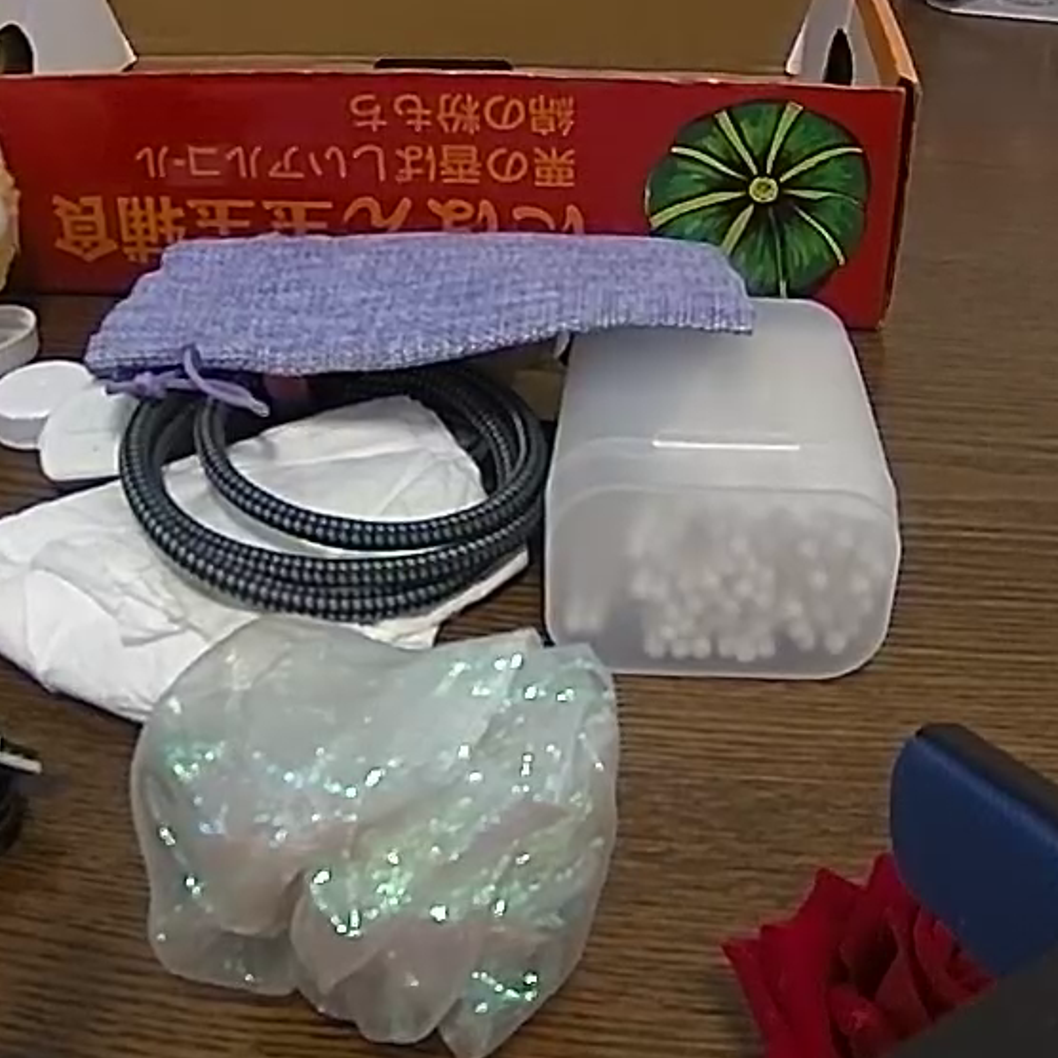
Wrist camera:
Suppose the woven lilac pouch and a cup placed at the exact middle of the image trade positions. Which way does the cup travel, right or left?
left
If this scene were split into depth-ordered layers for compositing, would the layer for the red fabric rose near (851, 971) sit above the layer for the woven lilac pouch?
yes
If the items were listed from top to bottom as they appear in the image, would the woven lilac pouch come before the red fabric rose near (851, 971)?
yes
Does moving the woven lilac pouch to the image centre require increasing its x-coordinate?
yes
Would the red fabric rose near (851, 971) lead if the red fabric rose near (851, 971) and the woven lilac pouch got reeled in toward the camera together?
yes
